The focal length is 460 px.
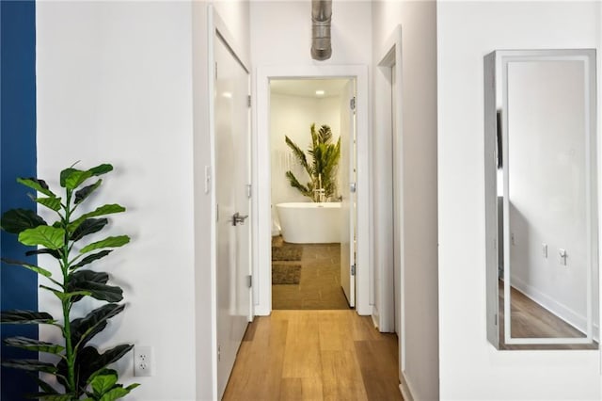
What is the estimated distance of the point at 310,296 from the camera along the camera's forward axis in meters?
4.07

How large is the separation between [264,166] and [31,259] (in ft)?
6.43

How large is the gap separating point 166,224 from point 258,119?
1871 millimetres

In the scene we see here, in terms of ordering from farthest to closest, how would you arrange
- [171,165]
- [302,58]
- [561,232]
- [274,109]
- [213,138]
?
[274,109]
[302,58]
[213,138]
[171,165]
[561,232]

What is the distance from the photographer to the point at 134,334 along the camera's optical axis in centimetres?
176

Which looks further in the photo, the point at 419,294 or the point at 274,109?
the point at 274,109

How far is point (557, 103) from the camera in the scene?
1165 millimetres

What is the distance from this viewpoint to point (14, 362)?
1.37 metres

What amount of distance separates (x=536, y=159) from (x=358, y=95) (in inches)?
92.2

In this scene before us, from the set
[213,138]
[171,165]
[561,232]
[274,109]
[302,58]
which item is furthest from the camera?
[274,109]

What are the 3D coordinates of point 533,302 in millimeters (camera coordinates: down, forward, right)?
(263, 1176, 599)

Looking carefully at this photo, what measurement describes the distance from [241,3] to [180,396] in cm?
236

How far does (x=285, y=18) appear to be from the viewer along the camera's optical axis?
3.44m

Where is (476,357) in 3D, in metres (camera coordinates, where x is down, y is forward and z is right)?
(0.45, 1.30, 0.50)

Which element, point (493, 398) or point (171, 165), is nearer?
point (493, 398)

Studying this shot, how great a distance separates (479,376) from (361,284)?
2.23m

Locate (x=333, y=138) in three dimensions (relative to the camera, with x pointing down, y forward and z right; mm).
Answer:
(-1016, 7535, 535)

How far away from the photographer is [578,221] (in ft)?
3.81

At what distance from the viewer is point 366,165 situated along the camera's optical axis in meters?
3.46

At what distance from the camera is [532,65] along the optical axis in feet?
3.91

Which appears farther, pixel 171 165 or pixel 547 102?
pixel 171 165

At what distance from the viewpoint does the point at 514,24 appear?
3.94 feet

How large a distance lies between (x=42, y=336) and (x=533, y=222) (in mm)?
1754
